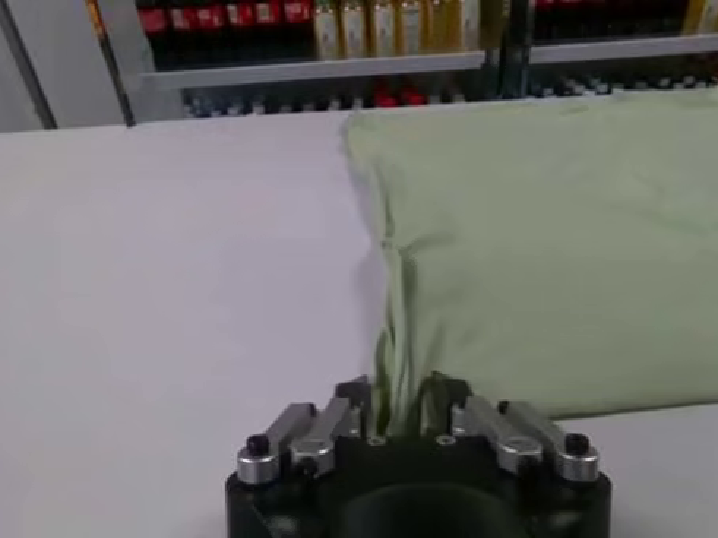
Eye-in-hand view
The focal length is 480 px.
Input: Of the point at (304, 108) and the point at (704, 360), which lies nearer to the camera?
Output: the point at (704, 360)
Input: Which has the lower depth value, the point at (277, 164) or the point at (187, 48)?
Output: the point at (277, 164)
Input: From the camera, how far is the point at (622, 37)? A rough figure will do. Write numbers in words.
Output: one hundred twenty-three centimetres
Input: Would the point at (433, 24) be more than 57 centimetres from the camera in this shot? Return a boolean.
Output: true
Input: From the camera, how far is the point at (461, 53)? A rough figure will do. Write numbers in words.
Output: one hundred twenty-three centimetres
Input: Calculate the distance from the point at (304, 108) to the point at (433, 24). A rough figure will do. Write numbers in words.
Output: forty-four centimetres
